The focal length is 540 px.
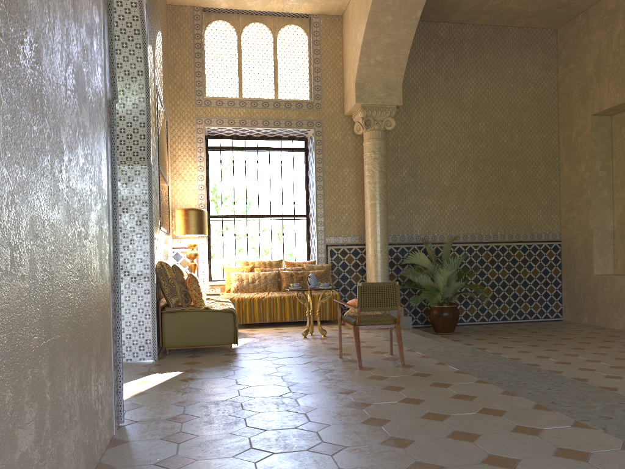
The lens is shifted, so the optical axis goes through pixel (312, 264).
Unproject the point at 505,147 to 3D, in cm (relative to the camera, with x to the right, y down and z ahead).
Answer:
(541, -329, 1519)

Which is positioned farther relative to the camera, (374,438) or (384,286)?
(384,286)

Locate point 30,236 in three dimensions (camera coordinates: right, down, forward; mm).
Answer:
(-1424, -145, 2727)

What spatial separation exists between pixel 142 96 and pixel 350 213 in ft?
23.1

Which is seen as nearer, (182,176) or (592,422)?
(592,422)

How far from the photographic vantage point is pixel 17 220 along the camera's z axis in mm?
2549

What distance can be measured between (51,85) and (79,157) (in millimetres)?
730

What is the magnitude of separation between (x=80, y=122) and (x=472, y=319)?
1295 centimetres

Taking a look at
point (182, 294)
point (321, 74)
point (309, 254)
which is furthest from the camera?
point (309, 254)

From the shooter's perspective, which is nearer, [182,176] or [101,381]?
[101,381]

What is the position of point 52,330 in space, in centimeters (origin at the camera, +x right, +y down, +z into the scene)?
(-148, 37, 306)

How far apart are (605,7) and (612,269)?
665cm

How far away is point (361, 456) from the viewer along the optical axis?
4.22 meters

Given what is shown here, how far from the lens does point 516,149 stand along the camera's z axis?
15.3 m

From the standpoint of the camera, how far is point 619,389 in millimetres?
7578

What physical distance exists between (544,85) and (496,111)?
1.70 m

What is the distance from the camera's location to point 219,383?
6866 millimetres

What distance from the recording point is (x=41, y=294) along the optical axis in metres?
2.89

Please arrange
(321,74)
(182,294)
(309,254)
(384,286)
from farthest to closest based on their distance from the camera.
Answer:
(309,254) → (321,74) → (182,294) → (384,286)

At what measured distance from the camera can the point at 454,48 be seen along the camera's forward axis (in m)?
14.9

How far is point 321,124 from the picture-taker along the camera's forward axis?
46.6 ft

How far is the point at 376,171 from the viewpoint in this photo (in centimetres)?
1351

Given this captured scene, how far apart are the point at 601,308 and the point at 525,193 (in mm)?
3714
